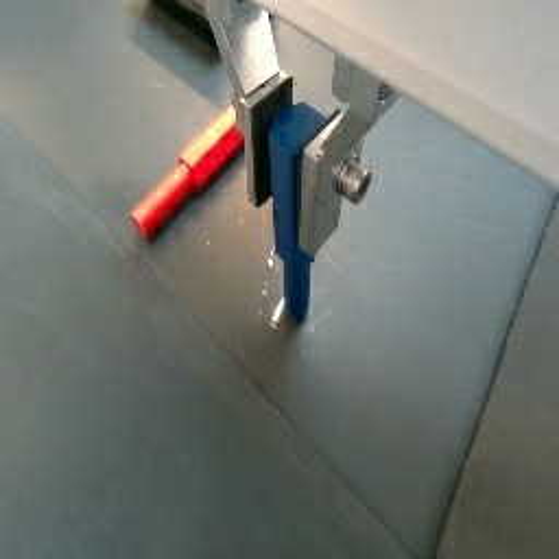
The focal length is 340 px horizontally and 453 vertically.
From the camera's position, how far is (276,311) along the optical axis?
21.2 centimetres

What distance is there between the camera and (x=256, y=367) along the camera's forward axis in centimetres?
19.9

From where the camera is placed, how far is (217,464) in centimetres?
13.9

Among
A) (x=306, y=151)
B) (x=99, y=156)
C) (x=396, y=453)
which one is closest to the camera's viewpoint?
(x=306, y=151)

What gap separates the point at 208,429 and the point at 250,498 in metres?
0.03

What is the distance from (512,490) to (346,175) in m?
0.13

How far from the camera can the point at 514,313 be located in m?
0.21

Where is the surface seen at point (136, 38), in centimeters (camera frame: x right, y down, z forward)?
(-13.0, -17.2, 32.1)

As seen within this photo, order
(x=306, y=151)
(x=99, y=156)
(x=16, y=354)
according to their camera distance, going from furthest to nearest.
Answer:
(x=99, y=156), (x=16, y=354), (x=306, y=151)

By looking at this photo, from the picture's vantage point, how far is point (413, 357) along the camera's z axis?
0.20 meters

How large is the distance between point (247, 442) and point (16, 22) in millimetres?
383

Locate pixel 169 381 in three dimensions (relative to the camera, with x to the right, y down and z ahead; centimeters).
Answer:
(-4.8, 3.5, 15.7)

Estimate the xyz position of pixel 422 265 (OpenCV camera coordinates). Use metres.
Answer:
(0.099, -0.007, 0.226)

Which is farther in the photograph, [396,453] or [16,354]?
[396,453]

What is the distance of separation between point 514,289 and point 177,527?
0.22 metres

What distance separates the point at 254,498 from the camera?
0.14 m

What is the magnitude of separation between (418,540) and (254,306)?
0.13 metres

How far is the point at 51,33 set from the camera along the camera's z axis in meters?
0.32

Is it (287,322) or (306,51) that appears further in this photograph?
(306,51)

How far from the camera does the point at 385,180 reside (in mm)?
254

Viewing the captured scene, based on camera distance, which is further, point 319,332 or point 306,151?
point 319,332

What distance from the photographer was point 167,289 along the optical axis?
0.22 m

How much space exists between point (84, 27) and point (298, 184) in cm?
31.7
